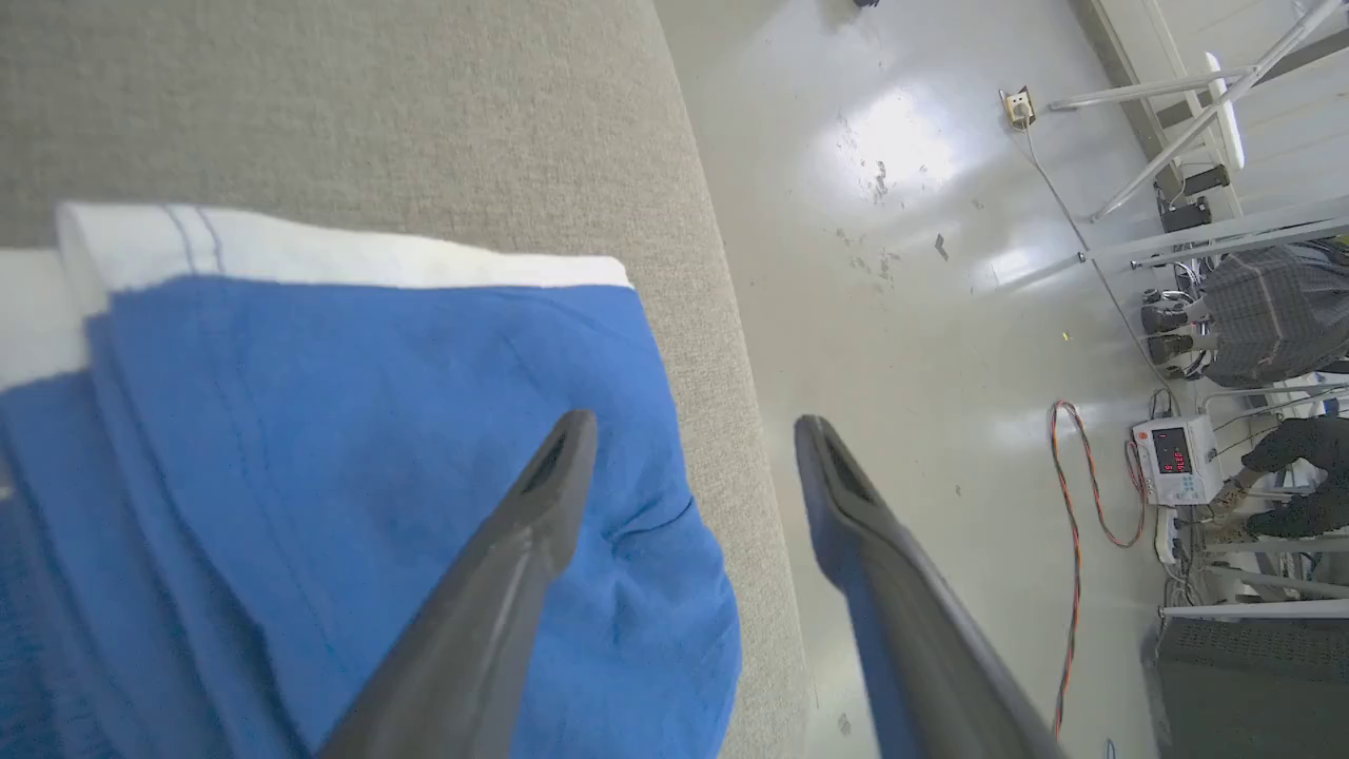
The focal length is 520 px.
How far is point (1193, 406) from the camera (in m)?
2.19
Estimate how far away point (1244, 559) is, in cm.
190.5
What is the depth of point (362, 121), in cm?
15.5
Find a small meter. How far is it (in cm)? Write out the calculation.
Location: (1177, 444)
Endpoints: (1171, 417), (1185, 504)
Size in pixels = √((1185 - 1171)² + (504 - 417)²) = 88 px
Physical size ≈ 32.9 cm
Distance = focal length · physical size / size in pixels = 520 · 32.9 / 88 = 194.4 cm
